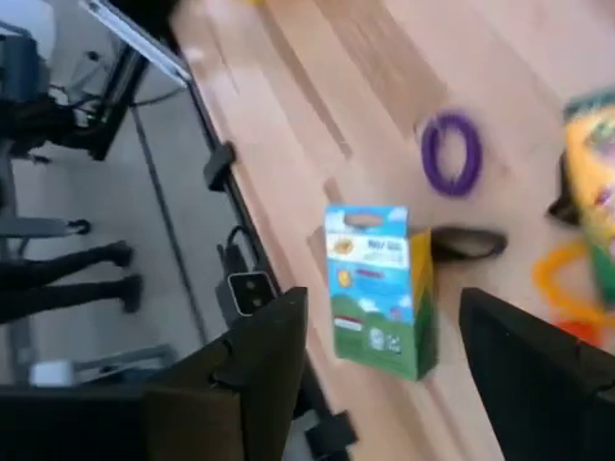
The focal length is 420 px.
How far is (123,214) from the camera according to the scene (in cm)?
242.2

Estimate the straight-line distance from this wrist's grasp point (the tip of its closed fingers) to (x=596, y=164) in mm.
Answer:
144

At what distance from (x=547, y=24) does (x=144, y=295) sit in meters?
2.232

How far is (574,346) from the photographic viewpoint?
0.222 ft

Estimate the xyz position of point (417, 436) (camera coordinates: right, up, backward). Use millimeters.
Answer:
(77, -144, -285)

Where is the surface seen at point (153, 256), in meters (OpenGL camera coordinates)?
(-0.761, -0.131, -2.147)

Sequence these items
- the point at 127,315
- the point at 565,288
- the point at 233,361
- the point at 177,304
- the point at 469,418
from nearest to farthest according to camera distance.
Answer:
the point at 233,361 → the point at 565,288 → the point at 469,418 → the point at 177,304 → the point at 127,315

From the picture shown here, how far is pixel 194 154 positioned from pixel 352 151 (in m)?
1.659

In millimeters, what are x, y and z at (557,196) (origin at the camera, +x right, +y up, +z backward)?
(143, 19, -225)

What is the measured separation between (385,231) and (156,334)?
2.044m

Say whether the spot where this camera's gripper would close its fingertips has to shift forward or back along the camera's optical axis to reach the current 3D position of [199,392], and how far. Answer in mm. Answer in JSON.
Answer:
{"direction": "back", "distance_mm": 51}

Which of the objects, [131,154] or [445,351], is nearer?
[445,351]

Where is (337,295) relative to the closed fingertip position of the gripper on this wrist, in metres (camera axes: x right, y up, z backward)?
(0.001, -0.027, -0.188)

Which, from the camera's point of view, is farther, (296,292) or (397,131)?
(397,131)

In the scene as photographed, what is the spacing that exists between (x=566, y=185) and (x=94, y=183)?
2935 mm

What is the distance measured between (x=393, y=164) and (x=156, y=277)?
1991mm

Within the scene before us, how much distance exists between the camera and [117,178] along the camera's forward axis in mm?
2504

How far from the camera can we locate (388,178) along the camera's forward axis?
0.311 metres

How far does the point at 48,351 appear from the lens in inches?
124.46

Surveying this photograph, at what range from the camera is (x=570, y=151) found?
0.629 ft

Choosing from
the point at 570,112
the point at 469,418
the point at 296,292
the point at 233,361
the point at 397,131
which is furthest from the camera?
the point at 397,131

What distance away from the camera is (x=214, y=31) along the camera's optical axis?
492mm

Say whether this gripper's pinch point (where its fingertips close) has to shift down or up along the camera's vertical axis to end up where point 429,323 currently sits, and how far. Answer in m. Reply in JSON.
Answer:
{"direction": "down", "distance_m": 0.043}

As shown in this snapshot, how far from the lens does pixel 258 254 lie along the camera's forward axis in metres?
0.416

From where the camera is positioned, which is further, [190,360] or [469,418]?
[469,418]

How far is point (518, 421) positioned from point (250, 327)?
5.3cm

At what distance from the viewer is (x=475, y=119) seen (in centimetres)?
26.4
